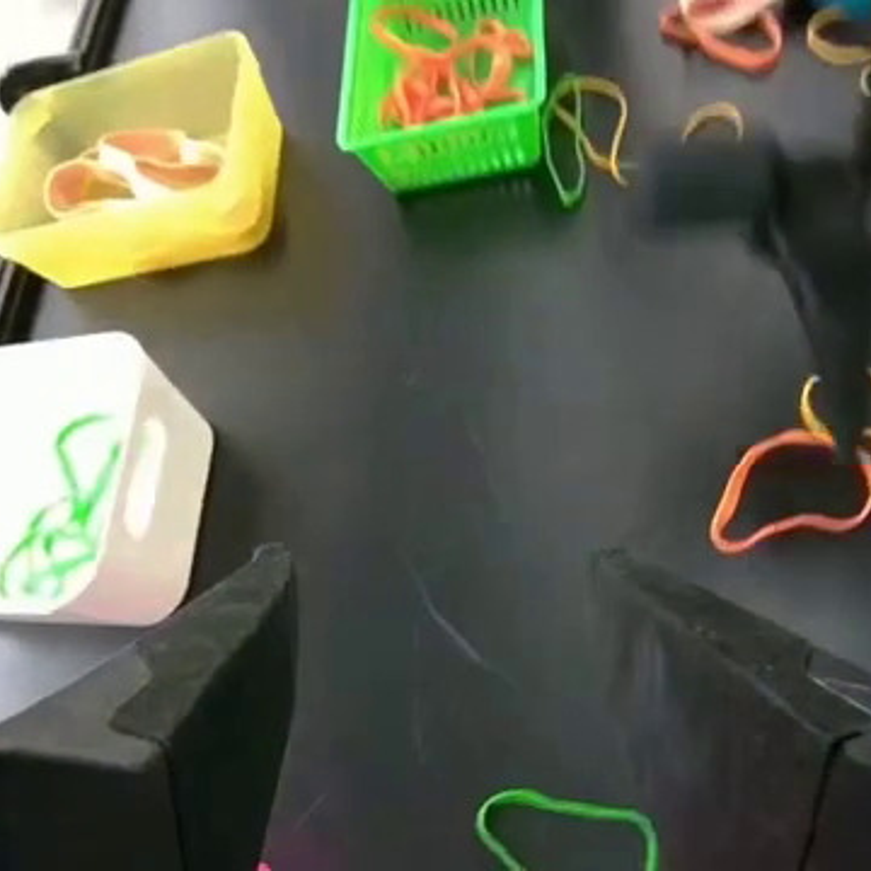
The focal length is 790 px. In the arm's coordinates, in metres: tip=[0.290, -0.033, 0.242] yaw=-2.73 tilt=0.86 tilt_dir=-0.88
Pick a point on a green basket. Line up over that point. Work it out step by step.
Green basket: pixel (473, 146)
Spot straight below the gripper: (595, 748)
Error right in the image ≈ -0.023 m
Error up in the image ≈ 0.303 m
Image right, in the arm's axes = (cos(yaw), sin(yaw)) = (cos(-2.73), sin(-2.73)) = (-0.916, -0.400)
Image up, in the arm's axes = (-sin(yaw), cos(yaw)) = (0.400, -0.916)
Move = error right · image right + error up · image up = -0.023 · (-0.916, -0.400) + 0.303 · (0.400, -0.916) = (0.142, -0.268) m
Goal = tip + move = (0.290, -0.033) + (0.142, -0.268) = (0.432, -0.301) m
Distance to move = √(0.142² + (-0.268)²) = 0.303 m
Lined up already (within 0.02 m)? 0.303 ≥ 0.02, so no
